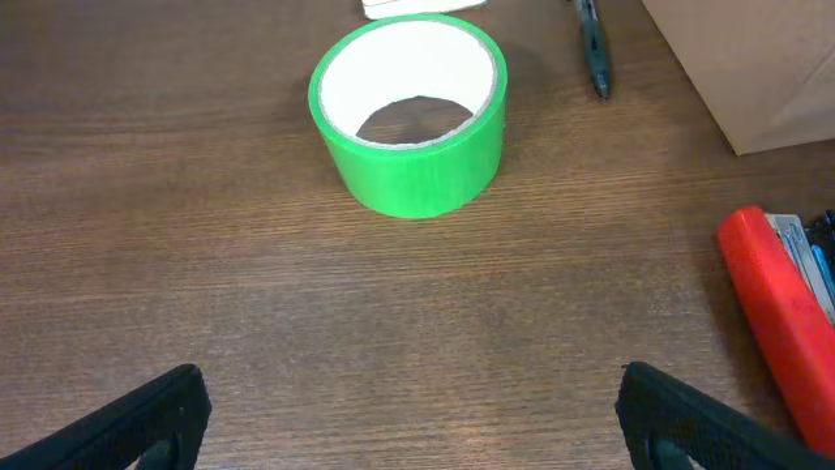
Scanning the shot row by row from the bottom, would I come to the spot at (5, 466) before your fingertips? Yes
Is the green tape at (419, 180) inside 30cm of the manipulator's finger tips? Yes
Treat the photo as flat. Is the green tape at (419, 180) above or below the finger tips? Above
